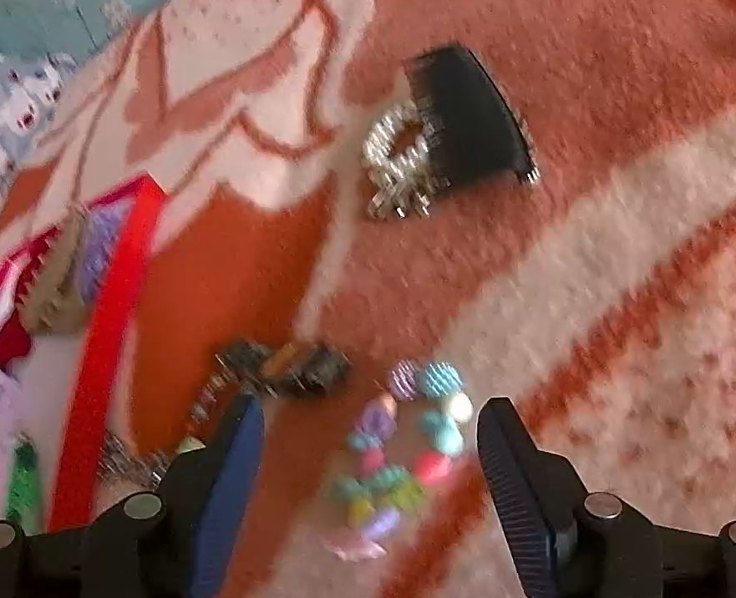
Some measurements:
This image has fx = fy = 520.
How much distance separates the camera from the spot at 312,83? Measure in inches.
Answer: approximately 15 in
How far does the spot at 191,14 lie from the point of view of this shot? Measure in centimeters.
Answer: approximately 48 cm
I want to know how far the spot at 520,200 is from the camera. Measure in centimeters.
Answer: approximately 21 cm
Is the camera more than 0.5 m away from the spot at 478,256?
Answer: no
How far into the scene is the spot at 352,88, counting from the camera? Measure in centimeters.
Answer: approximately 35 cm
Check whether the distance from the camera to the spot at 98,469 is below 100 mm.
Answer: no
